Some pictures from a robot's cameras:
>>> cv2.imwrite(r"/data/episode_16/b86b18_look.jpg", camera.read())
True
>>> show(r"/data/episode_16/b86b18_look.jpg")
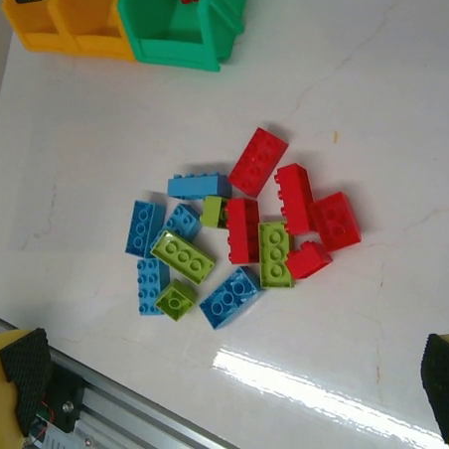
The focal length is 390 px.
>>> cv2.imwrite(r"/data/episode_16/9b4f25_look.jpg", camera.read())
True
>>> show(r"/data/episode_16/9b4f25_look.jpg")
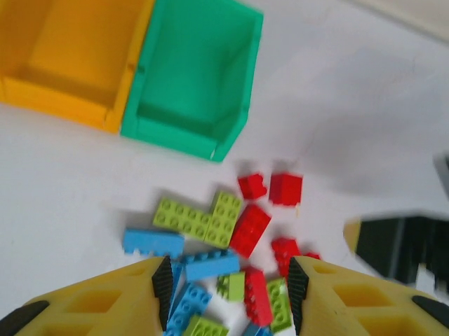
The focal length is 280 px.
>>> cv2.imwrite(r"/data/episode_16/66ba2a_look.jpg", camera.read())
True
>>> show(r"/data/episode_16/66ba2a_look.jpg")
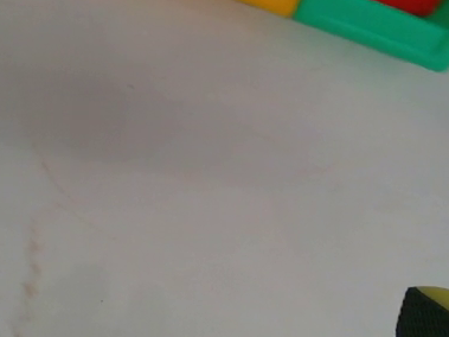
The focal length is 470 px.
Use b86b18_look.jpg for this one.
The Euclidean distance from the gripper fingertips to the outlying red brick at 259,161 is 30.8 centimeters.
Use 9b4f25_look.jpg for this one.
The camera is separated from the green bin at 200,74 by 37.0 centimeters.
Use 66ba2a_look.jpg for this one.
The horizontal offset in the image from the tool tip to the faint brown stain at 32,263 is 8.0 centimeters to the left.
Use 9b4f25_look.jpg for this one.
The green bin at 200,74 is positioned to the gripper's left.
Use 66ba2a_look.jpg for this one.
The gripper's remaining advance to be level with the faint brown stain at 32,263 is 14.3 centimeters.
